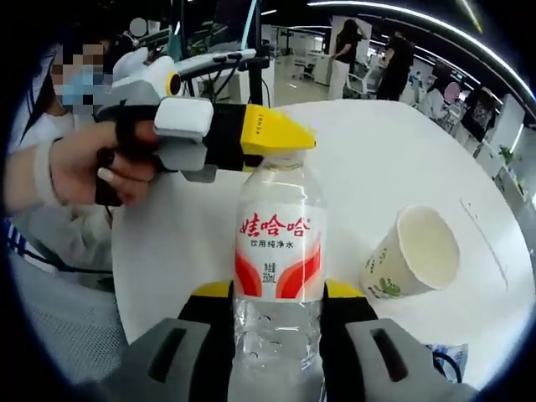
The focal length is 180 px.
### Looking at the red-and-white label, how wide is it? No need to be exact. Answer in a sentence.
The true width of the red-and-white label is 42 millimetres.

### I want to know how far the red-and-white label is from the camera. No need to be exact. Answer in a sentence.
Measured from the camera, the red-and-white label is 79 millimetres away.

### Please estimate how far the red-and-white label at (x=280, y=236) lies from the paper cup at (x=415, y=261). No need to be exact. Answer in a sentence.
Measured point to point, the red-and-white label at (x=280, y=236) and the paper cup at (x=415, y=261) are 88 millimetres apart.

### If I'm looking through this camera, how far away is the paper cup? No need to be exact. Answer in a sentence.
The distance between the lens and the paper cup is 81 millimetres.

